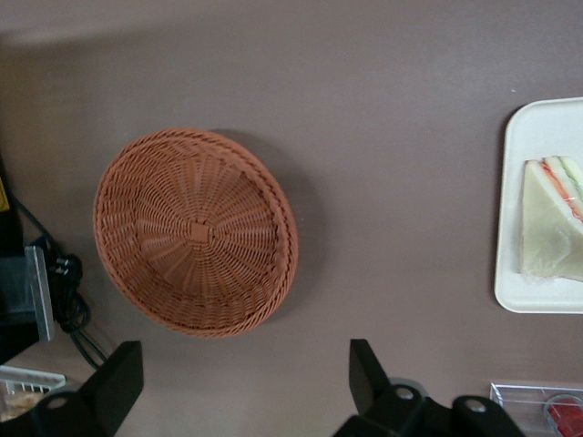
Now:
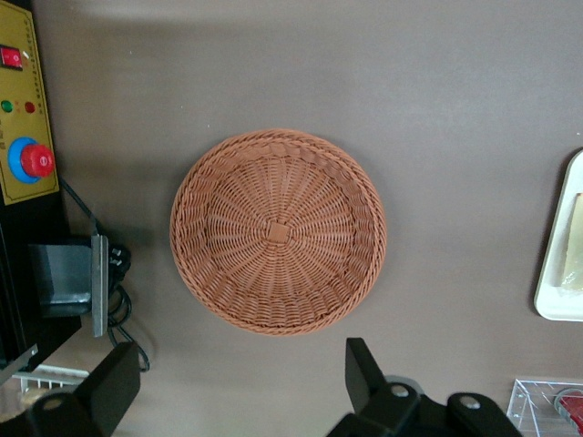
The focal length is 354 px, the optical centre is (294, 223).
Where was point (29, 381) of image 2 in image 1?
[15, 385]
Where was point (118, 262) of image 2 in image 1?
[65, 271]
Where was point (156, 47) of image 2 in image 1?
[68, 65]
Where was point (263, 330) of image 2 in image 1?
[195, 332]
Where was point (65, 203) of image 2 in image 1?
[20, 220]
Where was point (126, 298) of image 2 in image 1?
[81, 304]
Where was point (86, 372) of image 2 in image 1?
[62, 375]
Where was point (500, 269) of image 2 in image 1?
[448, 256]
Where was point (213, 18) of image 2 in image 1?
[112, 29]
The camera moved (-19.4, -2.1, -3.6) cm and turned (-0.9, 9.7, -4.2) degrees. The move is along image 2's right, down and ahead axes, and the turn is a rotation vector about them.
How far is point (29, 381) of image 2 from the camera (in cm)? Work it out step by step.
Match in image 1: (15, 385)
Lens distortion: small
Corrected for the turn = (15, 385) rotated by (0.9, -9.7, 4.2) degrees = (-109, 379)
Disparity in x = -109 − 29 = -138 px
Pixels from centre = -109 − 294 = -403 px
Depth = (focal length × move right − pixels from centre × move ahead) / disparity = (354 × (-19.4) − (-403) × (-3.6)) / (-138) = (-6867.6 − 1450.8) / (-138) = -8318.4 / (-138) = 60.3 cm
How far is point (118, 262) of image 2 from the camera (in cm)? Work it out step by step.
Match in image 1: (65, 271)
Lens distortion: small
Corrected for the turn = (65, 271) rotated by (0.9, -9.7, 4.2) degrees = (-34, 250)
Disparity in x = -34 − 118 = -152 px
Pixels from centre = -34 − 294 = -328 px
Depth = (focal length × move right − pixels from centre × move ahead) / disparity = (354 × (-19.4) − (-328) × (-3.6)) / (-152) = (-6867.6 − 1180.8) / (-152) = -8048.4 / (-152) = 52.9 cm
